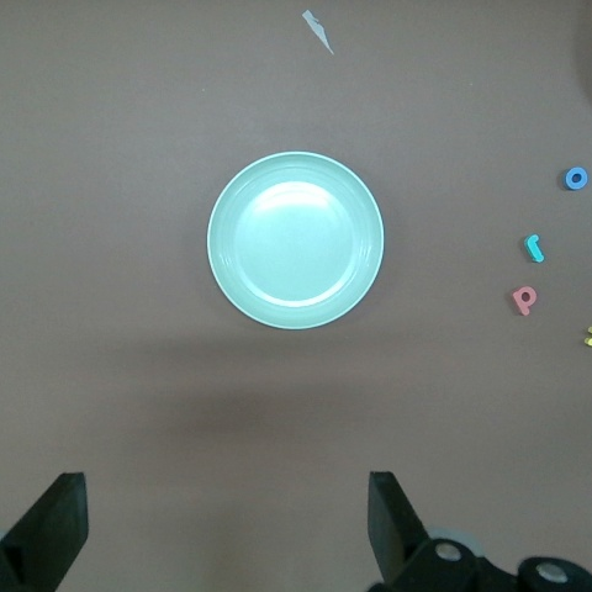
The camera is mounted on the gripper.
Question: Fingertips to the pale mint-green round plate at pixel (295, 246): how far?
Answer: Approx. 41.6 centimeters

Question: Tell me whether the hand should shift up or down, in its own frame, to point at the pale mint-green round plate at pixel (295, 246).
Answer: Up

